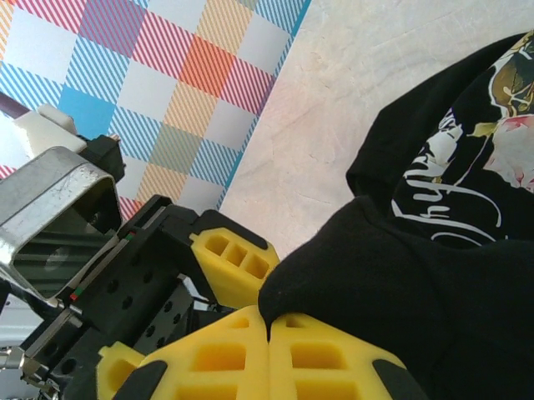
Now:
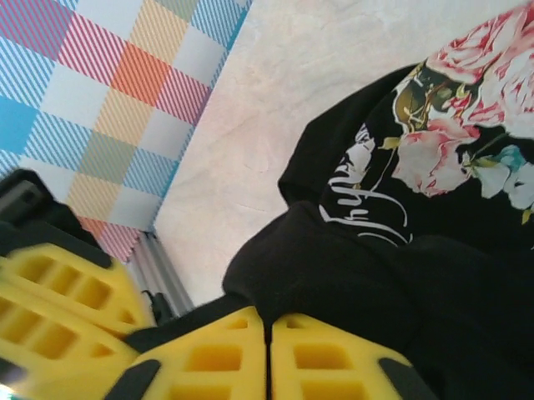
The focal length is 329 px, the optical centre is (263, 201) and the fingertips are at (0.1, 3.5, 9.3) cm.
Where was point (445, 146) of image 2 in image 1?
out of view
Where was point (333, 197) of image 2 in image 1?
[408, 192]
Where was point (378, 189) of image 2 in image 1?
[464, 183]
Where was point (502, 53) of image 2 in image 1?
out of view
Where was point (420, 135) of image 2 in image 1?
[524, 119]
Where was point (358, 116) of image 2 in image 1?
[443, 99]
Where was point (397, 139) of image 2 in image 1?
[493, 125]
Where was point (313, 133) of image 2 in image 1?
[387, 120]
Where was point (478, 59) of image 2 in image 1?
out of view
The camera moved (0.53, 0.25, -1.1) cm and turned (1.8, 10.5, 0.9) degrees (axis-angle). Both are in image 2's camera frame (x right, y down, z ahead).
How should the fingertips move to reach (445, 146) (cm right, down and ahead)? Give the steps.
In image 1: out of view, so can't triangulate
Depth by eye ≈ 21.8 cm
Right of the camera ≈ 12.3 cm
Down from the camera ≈ -3.7 cm
From the fingertips = (right, down, depth) - fingertips = (12.3, -3.7, 21.8) - (0.1, 3.5, 9.3) = (12.2, -7.2, 12.5) cm
Would closing now pinch that exact spot? no
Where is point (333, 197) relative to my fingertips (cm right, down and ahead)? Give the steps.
In image 1: (408, 192)
Lens distortion: small, but the parallax is too slight for a reliable depth
Depth by eye ≈ 23.3 cm
Right of the camera = (x - centre x) · depth / focal length = (333 - 263) · 23.3 / 329 = 5.0 cm
Down from the camera = (y - centre y) · depth / focal length = (197 - 201) · 23.3 / 329 = -0.3 cm
From the fingertips = (right, down, depth) - fingertips = (5.0, -0.3, 23.3) - (0.1, 3.5, 9.3) = (4.9, -3.8, 14.0) cm
Would closing now pinch that exact spot? no
